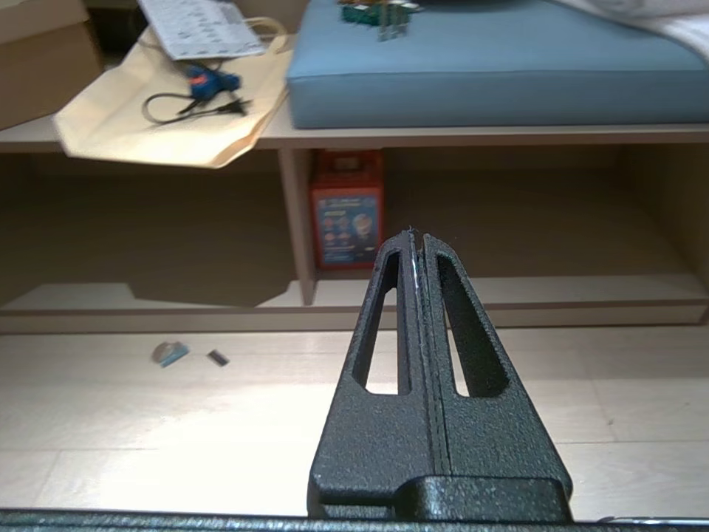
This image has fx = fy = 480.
Are the camera and the spot at x=156, y=360 separated by more than 40cm? (Y/N)
Answer:
Y.
The spot at x=501, y=178 or the spot at x=88, y=340: which one is farther away from the camera?
Answer:
The spot at x=501, y=178 is deeper.
In this image, is the spot at x=374, y=83 over 40cm away from the camera? (Y/N)
Answer:
Y.
